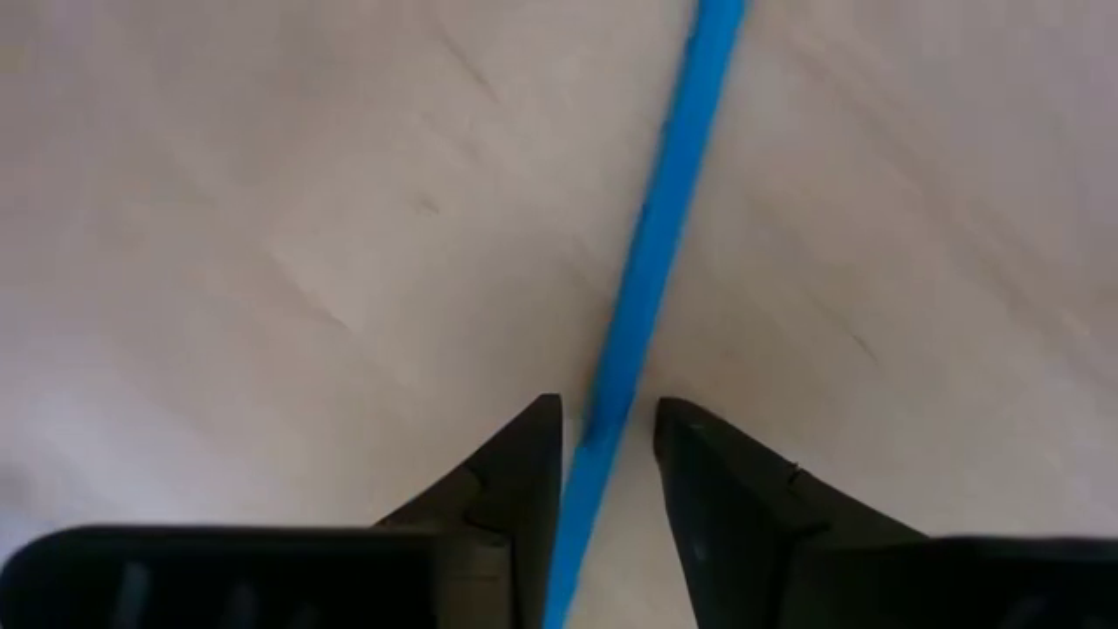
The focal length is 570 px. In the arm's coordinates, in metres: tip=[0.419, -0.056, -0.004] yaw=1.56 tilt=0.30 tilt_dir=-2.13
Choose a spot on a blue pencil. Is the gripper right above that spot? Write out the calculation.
Blue pencil: pixel (708, 34)
Where the gripper would land: (616, 419)
Offset right in the picture: about 0.015 m
Offset up in the picture: about 0.067 m
Picture right, in the arm's axes = (cos(yaw), sin(yaw)) = (cos(1.56), sin(1.56)) = (0.011, 1.000)
Picture up, in the arm's axes = (-sin(yaw), cos(yaw)) = (-1.000, 0.011)
Move = offset right * picture right + offset up * picture up = 0.015 * (0.011, 1.000) + 0.067 * (-1.000, 0.011) = (-0.067, 0.016) m
New position = tip + move = (0.419, -0.056) + (-0.067, 0.016) = (0.352, -0.040) m
Distance to move = sqrt((-0.067)^2 + 0.016^2) = 0.069 m
Lined up (within 0.02 m)? 0.069 >= 0.02, so no
